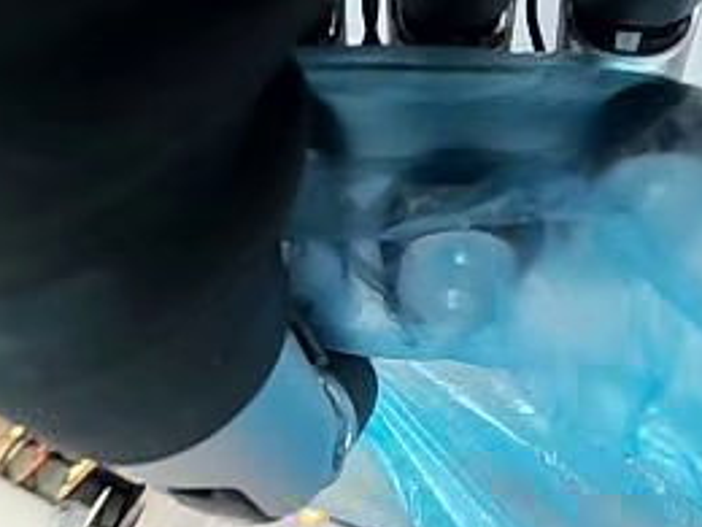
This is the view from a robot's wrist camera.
depth of the point at (549, 17) = 9.8 cm
the point at (692, 320) vs the point at (552, 160) nearer = The point at (552, 160)
depth of the point at (584, 212) = 10.7 cm
depth to the point at (676, 193) = 11.7 cm
Euclidean distance the point at (549, 17) to the point at (552, 160) = 1.8 cm
depth at the point at (311, 87) = 9.6 cm
est. distance the point at (584, 212) to the point at (692, 320) = 6.6 cm
